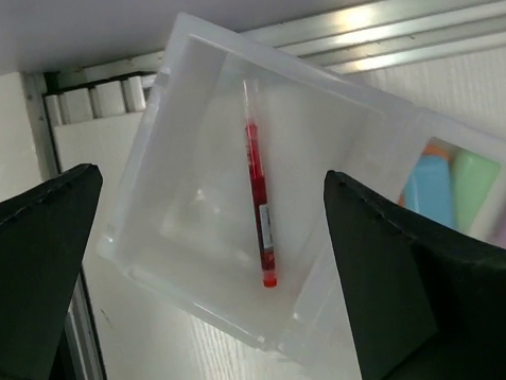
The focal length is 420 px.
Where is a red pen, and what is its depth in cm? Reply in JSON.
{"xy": [258, 179], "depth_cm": 27.7}
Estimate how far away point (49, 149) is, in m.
0.329
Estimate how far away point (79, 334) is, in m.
0.334
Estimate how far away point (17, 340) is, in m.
0.095
